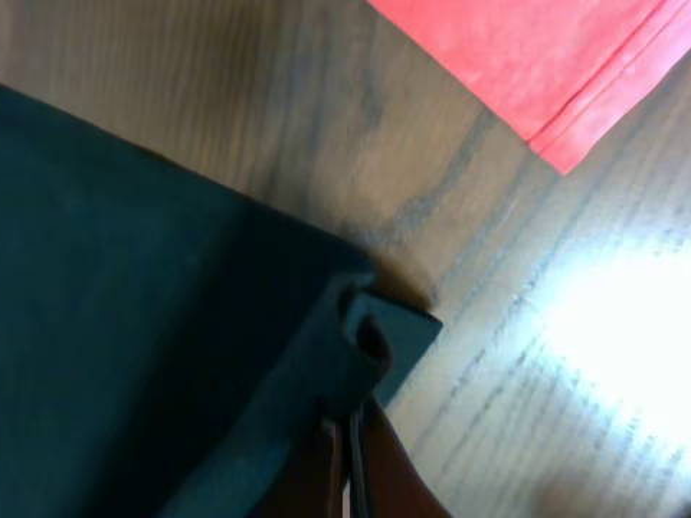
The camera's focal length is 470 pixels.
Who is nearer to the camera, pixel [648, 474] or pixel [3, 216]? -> pixel [648, 474]
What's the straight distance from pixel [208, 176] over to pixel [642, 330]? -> 198 mm
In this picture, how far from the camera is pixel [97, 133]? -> 220 mm
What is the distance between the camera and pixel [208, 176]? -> 214 mm
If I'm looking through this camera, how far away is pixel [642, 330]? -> 190 mm
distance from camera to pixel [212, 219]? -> 218 mm
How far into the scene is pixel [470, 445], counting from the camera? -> 220 mm
